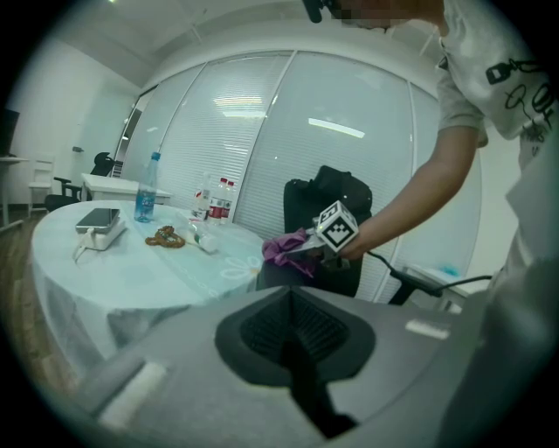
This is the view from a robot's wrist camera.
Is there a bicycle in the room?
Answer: No, there is no bicycle in view.
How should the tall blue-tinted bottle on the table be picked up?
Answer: Grip it gently around the middle and keep it upright so it doesn't tip or get crushed.
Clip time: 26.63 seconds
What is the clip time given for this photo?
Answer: The clip time given is 26.63 seconds.
What's the distance to the cloth @ <281, 251> from the camera position? Tell me briefly.
Answer: 34.0 cm or so.
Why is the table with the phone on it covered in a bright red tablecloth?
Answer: It isn't red; the tablecloth is pale.
